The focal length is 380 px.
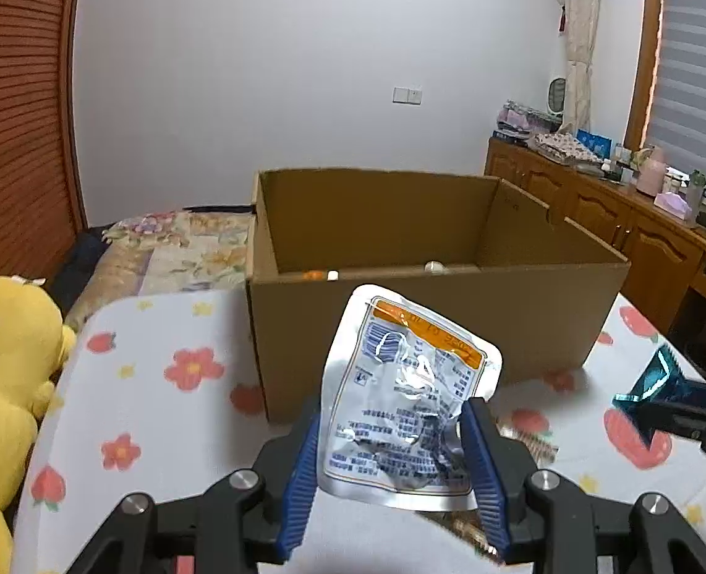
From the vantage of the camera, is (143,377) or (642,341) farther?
(642,341)

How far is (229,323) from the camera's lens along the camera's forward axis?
36.7 centimetres

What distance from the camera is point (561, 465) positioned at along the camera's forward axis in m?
0.23

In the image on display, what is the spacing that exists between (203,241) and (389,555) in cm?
112.2

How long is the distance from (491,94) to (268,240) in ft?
7.28

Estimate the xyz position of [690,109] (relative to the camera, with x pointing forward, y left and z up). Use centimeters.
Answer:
(114.2, -159.8, 92.5)

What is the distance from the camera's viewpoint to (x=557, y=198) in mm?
1673

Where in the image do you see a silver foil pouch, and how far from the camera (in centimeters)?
(402, 400), 11.8 centimeters

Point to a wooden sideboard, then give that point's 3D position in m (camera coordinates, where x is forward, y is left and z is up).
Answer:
(679, 245), at (1.008, -1.186, 0.179)

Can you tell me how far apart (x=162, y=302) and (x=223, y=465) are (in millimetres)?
226

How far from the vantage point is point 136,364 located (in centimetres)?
30.3

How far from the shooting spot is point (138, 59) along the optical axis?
149.2 centimetres

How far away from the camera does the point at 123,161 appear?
5.778 ft

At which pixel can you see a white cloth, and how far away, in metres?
(154, 394), 0.277 metres

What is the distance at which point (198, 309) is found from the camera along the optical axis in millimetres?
383

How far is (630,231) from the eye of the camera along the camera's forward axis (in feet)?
4.08

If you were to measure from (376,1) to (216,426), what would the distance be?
214.9cm

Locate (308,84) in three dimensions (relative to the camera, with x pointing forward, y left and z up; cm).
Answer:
(182.2, 26.4, 108.0)

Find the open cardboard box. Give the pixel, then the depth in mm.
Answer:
[431,295], 226 mm

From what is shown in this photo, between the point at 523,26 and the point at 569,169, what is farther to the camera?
the point at 523,26

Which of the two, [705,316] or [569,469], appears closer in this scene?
[569,469]
